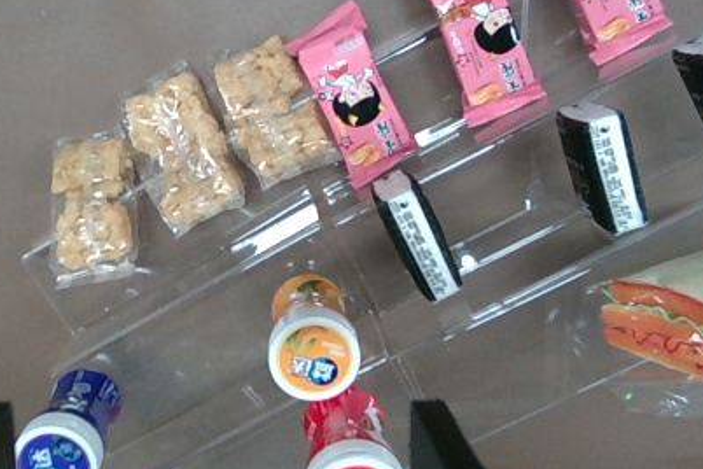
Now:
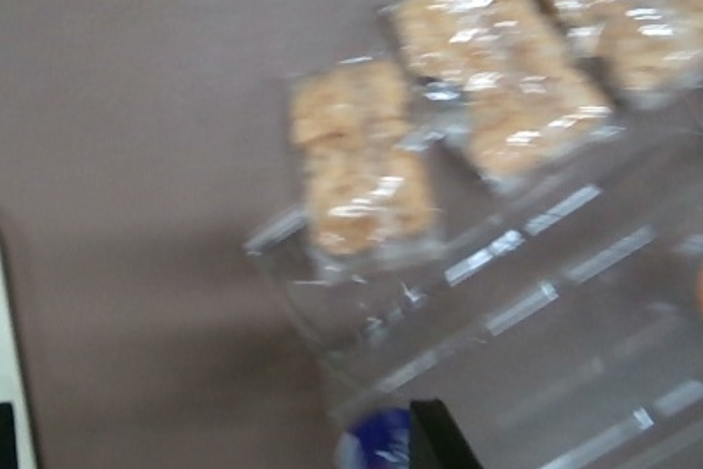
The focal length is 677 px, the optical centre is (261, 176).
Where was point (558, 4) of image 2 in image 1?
[224, 111]
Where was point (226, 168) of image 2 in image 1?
[16, 200]
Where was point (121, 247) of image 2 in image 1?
out of view
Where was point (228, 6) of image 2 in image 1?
[17, 90]
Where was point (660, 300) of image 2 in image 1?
hidden
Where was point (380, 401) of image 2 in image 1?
[119, 360]
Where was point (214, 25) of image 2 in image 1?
[8, 102]
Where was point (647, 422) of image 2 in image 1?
hidden
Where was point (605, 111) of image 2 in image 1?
[236, 189]
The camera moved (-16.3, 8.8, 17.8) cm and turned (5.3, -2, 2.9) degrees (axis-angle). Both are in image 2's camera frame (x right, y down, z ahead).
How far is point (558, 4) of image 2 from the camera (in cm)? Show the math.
In image 1: (224, 111)
Lens distortion: small
Corrected for the turn = (224, 111) rotated by (-5.3, 2, -2.9) degrees = (246, 175)
Shift in x = 246 − 558 = -312 px
Pixels from centre = 246 − 261 = -15 px
Depth = (focal length × move right − pixels from centre × move ahead) / shift = (677 × (-16.3) − (-15) × 17.8) / (-312) = (-11035.1 − (-267)) / (-312) = -10768.1 / (-312) = 34.5 cm
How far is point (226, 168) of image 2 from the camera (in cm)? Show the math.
In image 1: (16, 200)
Lens distortion: small
Corrected for the turn = (16, 200) rotated by (-5.3, 2, -2.9) degrees = (44, 274)
Shift in x = 44 − 226 = -182 px
Pixels from centre = 44 − 261 = -217 px
Depth = (focal length × move right − pixels from centre × move ahead) / shift = (677 × (-16.3) − (-217) × 17.8) / (-182) = (-11035.1 − (-3862.6)) / (-182) = -7172.5 / (-182) = 39.4 cm
